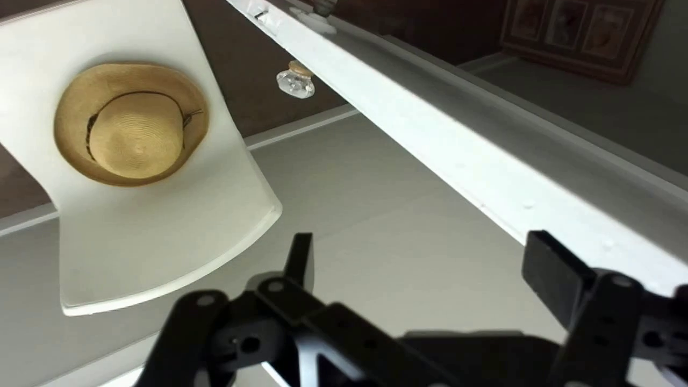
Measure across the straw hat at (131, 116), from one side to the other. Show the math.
True span ≈ 27.8 cm
Opposite edges: (131, 63), (131, 186)
Span in the image = 186 - 63 = 123 px
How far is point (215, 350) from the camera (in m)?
0.102
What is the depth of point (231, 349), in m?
0.112
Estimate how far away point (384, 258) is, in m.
1.024
